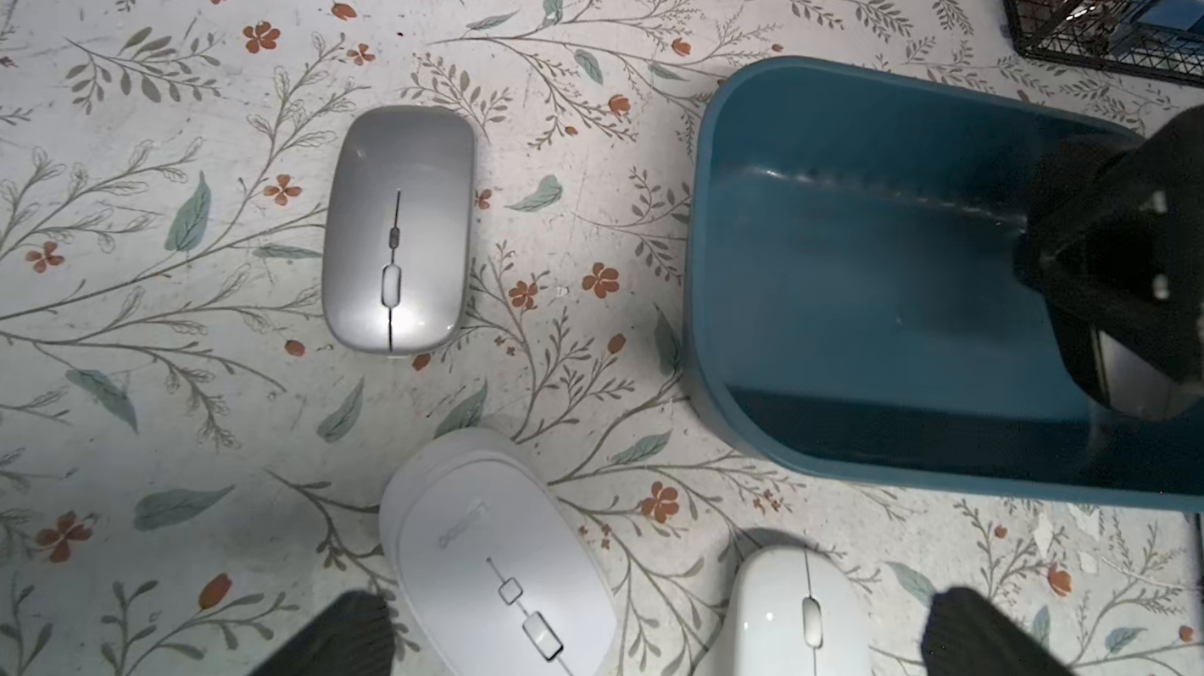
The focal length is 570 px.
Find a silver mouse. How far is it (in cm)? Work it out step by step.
Pixel: (405, 170)
Opposite edges: (390, 353), (405, 106)
Span in pixels = sqrt((405 - 390)^2 + (353 - 106)^2) = 247 px
Real span ≈ 10.3 cm
Depth = focal length * real span / span in pixels = 570 * 10.3 / 247 = 23.8 cm
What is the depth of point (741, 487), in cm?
24.8
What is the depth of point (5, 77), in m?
0.25
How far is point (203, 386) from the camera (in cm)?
22.2
